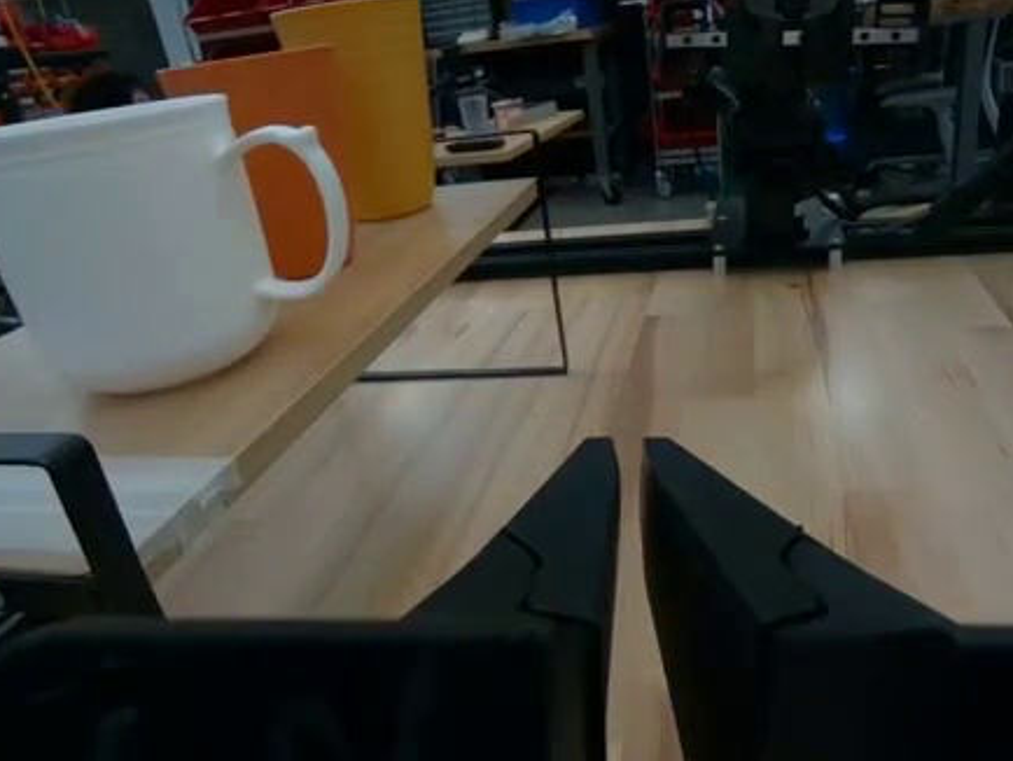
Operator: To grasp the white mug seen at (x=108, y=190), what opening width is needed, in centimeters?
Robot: It's about 10.8 centimeters across.
